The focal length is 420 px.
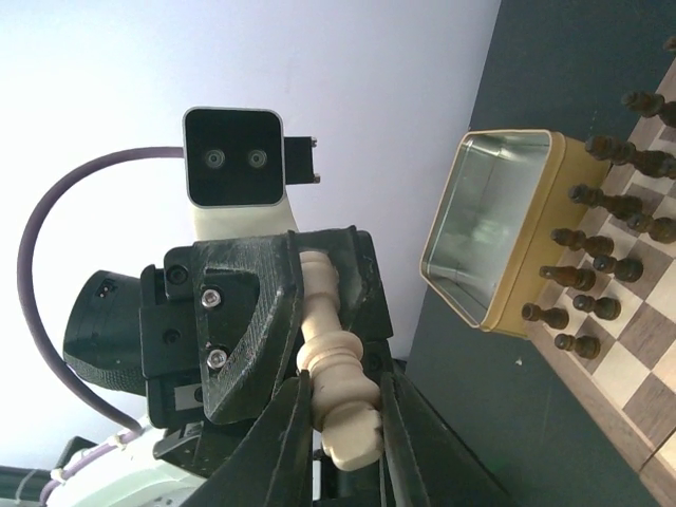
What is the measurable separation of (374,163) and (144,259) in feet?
1.311

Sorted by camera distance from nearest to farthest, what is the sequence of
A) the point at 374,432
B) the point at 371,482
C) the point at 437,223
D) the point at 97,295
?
the point at 374,432
the point at 97,295
the point at 371,482
the point at 437,223

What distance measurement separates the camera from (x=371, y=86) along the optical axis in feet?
2.168

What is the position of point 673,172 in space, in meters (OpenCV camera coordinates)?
(0.191, -0.046, 0.230)

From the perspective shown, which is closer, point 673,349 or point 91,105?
point 673,349

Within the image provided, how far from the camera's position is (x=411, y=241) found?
0.695m

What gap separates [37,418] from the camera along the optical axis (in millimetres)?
704

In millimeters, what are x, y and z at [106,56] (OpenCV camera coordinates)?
(-335, -292, 602)

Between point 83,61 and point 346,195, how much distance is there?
437 millimetres

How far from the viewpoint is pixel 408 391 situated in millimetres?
80

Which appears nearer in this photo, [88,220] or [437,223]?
[437,223]

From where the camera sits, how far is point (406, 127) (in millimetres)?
674

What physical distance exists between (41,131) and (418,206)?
0.589 m

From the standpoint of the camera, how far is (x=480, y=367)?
0.453 meters

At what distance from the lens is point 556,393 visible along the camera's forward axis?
338mm

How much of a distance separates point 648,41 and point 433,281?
0.301 meters

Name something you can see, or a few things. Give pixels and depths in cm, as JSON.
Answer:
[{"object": "gold tin", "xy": [491, 222], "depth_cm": 50.0}]

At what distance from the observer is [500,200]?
49.4 centimetres
